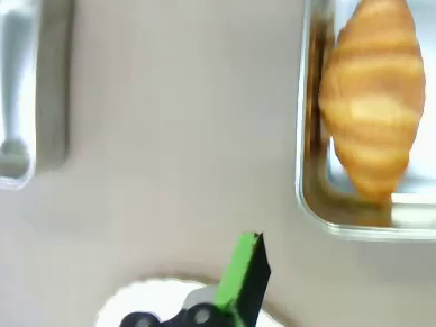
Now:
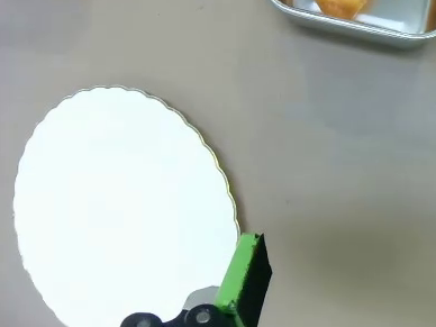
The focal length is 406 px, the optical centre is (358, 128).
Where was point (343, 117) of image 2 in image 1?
[394, 274]
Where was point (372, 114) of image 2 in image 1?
[421, 266]
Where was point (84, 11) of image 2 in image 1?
[105, 197]
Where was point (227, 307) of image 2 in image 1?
on the gripper
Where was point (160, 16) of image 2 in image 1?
[189, 201]
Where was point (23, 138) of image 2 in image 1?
[88, 314]
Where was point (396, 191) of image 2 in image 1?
out of view
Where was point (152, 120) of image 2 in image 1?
hidden
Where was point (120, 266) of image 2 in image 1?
out of view
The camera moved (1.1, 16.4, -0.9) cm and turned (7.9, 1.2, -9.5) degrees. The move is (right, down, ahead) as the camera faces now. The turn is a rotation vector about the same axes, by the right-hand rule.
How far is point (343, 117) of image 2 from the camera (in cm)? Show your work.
Same point in image 1: (394, 274)
Lens distortion: too large to triangulate
Estimated depth ≈ 29.3 cm
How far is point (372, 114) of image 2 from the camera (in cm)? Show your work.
Same point in image 1: (421, 266)
Lens distortion: too large to triangulate
Estimated depth ≈ 29.4 cm
